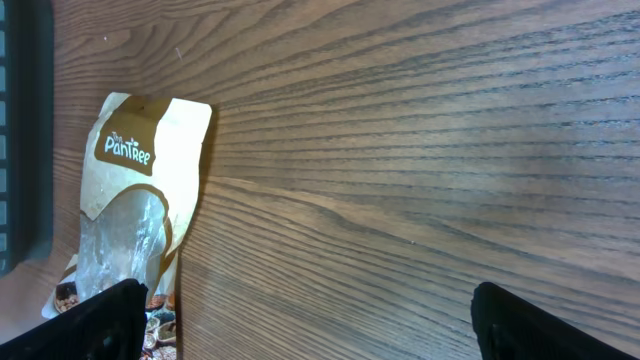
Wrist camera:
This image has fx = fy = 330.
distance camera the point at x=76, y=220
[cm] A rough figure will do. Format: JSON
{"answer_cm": 37}
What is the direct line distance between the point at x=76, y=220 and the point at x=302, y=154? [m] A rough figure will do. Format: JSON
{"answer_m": 0.32}
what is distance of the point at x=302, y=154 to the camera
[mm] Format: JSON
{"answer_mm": 201}
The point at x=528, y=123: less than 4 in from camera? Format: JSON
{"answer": false}
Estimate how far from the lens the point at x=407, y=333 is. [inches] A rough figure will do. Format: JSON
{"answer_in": 7}
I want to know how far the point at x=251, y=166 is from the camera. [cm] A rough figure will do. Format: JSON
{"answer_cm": 22}
